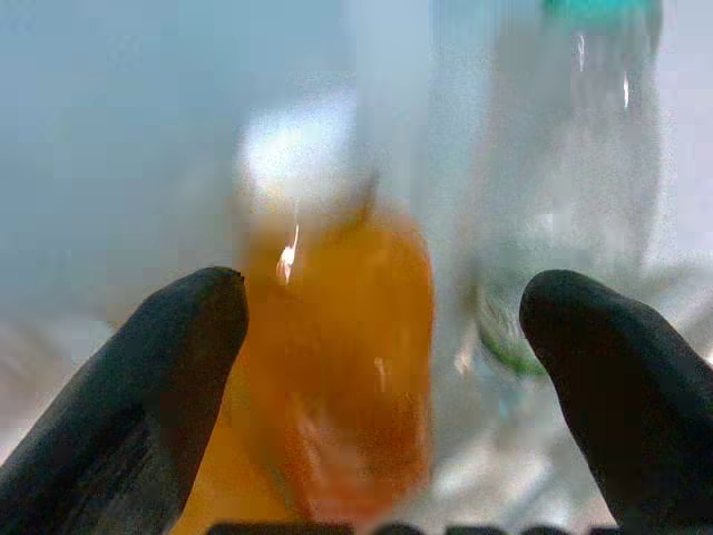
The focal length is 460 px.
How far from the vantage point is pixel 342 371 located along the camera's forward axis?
10.7 centimetres

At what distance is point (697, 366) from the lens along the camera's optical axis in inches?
2.55

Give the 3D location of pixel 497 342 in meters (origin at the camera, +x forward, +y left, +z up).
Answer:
(0.203, -0.064, -0.033)

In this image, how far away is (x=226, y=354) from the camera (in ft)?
0.300

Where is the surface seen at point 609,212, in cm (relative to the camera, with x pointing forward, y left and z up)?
(17.9, -10.2, 2.3)

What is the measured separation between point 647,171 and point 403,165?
9.3 centimetres

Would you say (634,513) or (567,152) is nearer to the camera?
(634,513)

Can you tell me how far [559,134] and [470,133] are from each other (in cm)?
3.2

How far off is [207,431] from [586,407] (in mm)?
70

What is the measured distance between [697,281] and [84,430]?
0.678ft

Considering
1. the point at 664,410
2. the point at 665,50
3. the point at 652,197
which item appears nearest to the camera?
the point at 664,410

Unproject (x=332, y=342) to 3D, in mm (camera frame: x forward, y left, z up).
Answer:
(106, 6, -17)

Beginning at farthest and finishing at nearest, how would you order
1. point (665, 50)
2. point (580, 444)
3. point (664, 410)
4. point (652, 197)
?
point (652, 197) → point (665, 50) → point (580, 444) → point (664, 410)

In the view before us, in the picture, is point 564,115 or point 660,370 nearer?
point 660,370

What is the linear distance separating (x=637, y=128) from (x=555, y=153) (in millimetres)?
30

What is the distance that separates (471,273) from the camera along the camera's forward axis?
0.192m

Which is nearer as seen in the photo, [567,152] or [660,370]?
[660,370]

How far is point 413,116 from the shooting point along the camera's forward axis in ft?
0.480

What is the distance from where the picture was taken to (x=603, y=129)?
0.161 m

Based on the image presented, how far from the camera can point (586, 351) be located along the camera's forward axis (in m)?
0.081

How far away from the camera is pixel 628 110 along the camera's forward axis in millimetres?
158

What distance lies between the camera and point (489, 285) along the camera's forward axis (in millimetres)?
193
